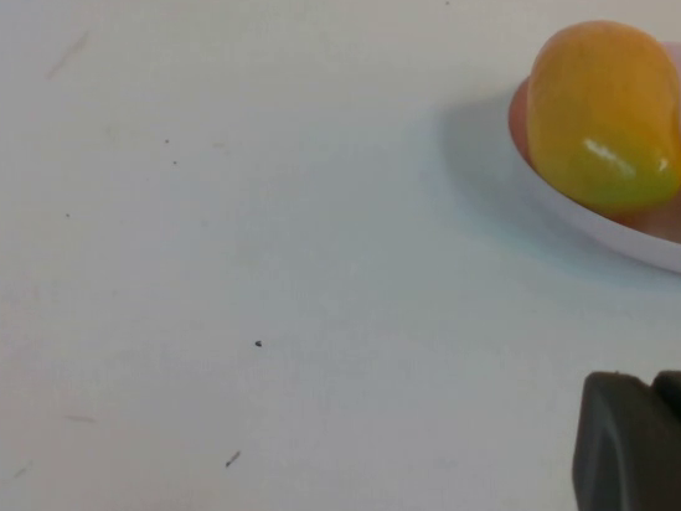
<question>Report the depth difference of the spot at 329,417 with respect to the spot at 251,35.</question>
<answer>About -8.4 in.</answer>
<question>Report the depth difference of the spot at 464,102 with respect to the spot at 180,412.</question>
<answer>About 5.7 in.</answer>
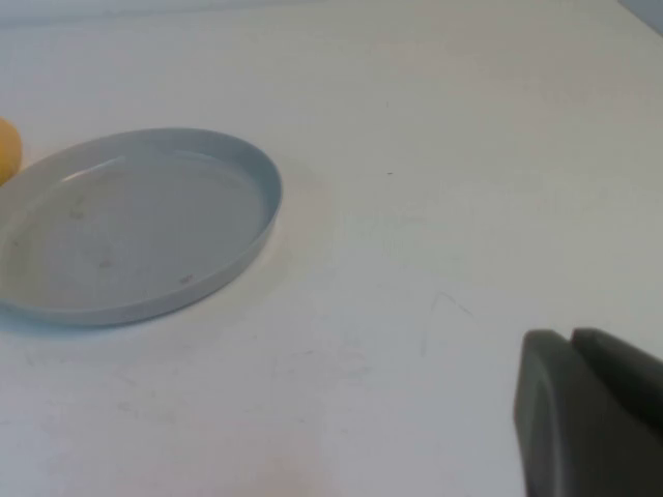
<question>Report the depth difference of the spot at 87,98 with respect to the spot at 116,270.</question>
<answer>About 7.7 in.</answer>
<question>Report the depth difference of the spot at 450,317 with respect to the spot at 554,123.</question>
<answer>About -6.0 in.</answer>
